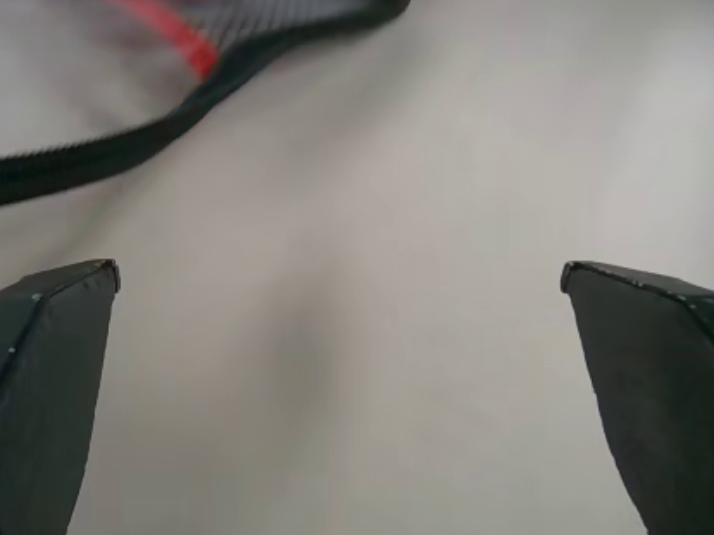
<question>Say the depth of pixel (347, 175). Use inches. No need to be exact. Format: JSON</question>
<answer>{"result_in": 8}</answer>
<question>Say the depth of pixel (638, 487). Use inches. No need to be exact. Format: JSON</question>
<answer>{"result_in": 3}</answer>
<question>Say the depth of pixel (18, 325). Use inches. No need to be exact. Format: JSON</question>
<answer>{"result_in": 3}</answer>
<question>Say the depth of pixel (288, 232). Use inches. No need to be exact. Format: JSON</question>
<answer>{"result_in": 8}</answer>
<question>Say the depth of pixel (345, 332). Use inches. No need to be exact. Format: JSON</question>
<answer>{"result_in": 7}</answer>
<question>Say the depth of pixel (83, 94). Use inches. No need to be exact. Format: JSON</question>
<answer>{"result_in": 8}</answer>
